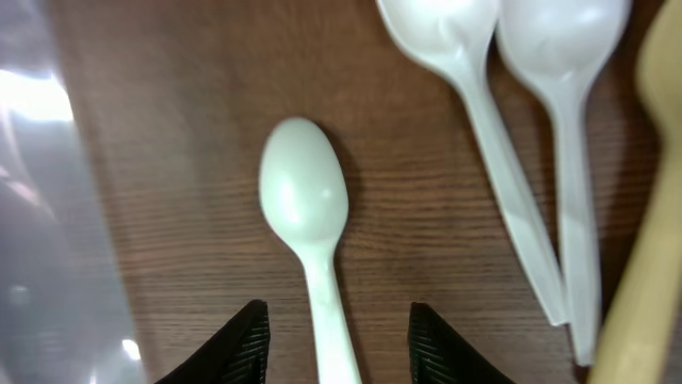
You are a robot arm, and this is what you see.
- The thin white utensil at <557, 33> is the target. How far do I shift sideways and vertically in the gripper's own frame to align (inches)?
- In the gripper frame, pointing the fingers straight at the thin white utensil at <557, 33> calls for a shift of 2.8 in to the right and 2.8 in up.
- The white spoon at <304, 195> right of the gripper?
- nope
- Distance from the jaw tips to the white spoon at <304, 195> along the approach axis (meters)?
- Roughly 0.043 m ahead of the tips.
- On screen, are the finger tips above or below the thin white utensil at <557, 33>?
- In the shot, the finger tips are below the thin white utensil at <557, 33>.
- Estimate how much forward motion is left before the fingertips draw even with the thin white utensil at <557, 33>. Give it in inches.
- The thin white utensil at <557, 33> is 2.0 in ahead.
